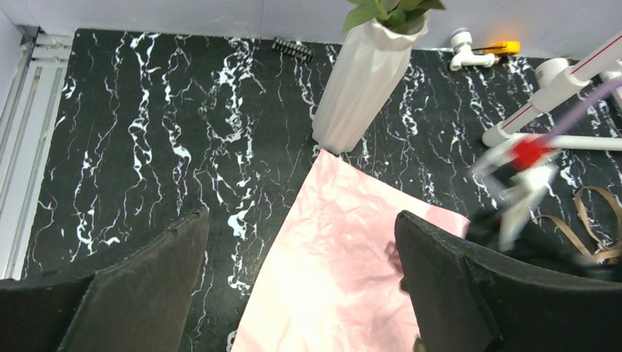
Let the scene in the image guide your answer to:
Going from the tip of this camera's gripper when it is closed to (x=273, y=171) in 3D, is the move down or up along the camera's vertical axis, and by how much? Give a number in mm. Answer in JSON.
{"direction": "up", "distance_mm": 30}

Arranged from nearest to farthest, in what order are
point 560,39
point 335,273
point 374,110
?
point 374,110
point 335,273
point 560,39

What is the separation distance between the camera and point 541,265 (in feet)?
0.747

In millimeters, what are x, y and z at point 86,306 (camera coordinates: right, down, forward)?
(-47, 27, 67)

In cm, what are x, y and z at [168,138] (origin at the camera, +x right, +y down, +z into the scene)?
(-20.6, -6.2, 47.6)

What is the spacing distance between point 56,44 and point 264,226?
0.468m

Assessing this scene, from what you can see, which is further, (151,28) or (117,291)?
(151,28)

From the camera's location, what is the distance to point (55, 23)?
1.702 ft

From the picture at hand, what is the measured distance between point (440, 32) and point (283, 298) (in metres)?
0.587

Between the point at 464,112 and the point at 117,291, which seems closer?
the point at 117,291

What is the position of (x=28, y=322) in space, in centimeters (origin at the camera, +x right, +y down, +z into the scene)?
(-4.8, 2.5, 5.4)

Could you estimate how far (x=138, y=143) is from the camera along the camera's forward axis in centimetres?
46.5

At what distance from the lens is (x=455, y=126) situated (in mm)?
586

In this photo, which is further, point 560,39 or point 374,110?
point 560,39

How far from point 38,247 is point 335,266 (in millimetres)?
382

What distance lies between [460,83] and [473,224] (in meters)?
0.477

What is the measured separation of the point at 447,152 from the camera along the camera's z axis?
56.0 cm

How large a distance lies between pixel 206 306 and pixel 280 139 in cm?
26.5

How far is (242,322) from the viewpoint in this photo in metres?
0.365

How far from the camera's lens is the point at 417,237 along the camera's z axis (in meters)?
0.121

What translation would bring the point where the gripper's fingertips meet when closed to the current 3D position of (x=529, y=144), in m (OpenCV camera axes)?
(0.156, -0.041, 0.065)

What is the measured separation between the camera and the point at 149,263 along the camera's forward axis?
3.72 inches

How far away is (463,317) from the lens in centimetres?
8.7

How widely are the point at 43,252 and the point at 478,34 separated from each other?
0.833m

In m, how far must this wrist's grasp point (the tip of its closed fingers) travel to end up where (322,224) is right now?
0.321

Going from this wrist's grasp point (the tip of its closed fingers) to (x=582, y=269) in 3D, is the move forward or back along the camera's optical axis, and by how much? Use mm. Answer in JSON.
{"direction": "forward", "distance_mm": 66}

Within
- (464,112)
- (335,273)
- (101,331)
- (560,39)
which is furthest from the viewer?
(560,39)
